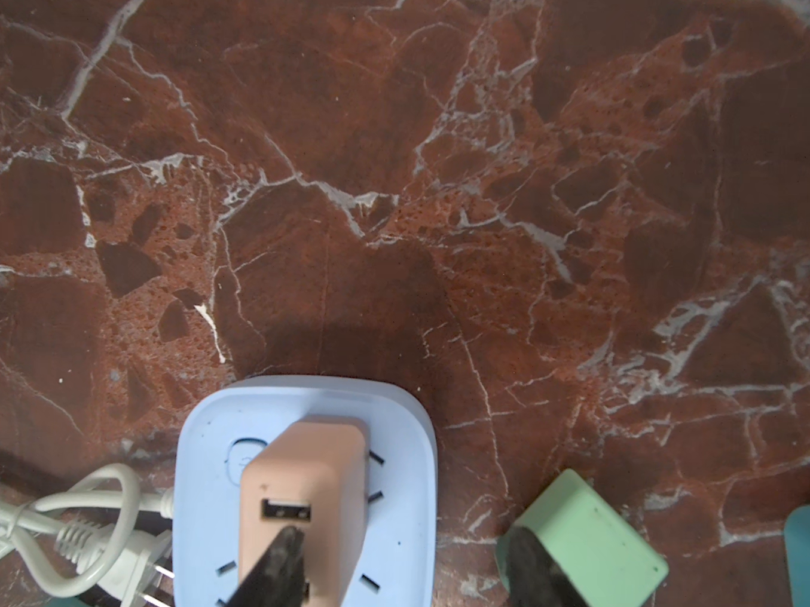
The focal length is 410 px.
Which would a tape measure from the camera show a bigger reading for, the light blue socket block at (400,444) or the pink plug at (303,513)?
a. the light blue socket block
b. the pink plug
a
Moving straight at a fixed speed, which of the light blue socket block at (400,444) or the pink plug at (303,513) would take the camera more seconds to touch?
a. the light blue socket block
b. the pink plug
a
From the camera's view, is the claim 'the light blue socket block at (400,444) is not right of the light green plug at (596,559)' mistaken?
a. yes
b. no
b
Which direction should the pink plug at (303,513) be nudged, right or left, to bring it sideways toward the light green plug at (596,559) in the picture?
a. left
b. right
b
